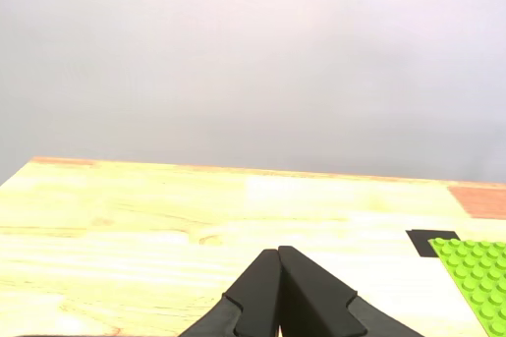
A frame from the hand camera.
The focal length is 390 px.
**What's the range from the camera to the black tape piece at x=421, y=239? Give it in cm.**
About 40.8 cm from the camera.

